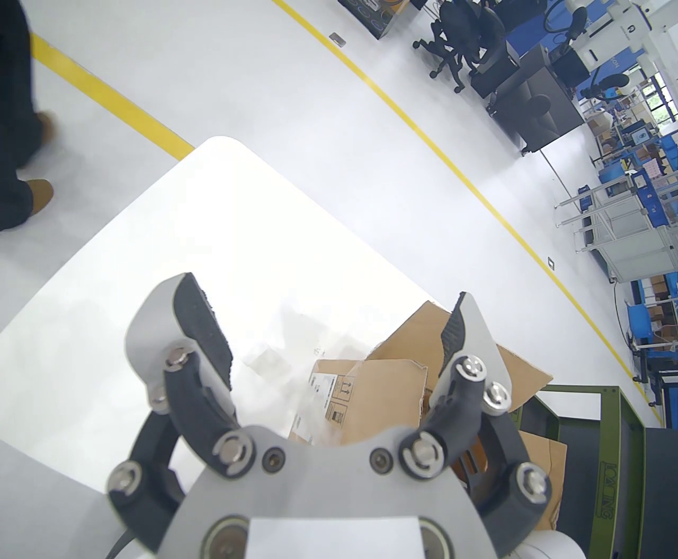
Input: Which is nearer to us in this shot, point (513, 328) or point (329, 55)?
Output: Point (329, 55), it seems.
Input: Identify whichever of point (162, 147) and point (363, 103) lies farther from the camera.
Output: The more distant is point (363, 103).
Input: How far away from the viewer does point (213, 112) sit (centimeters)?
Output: Somewhere near 117.7 cm.
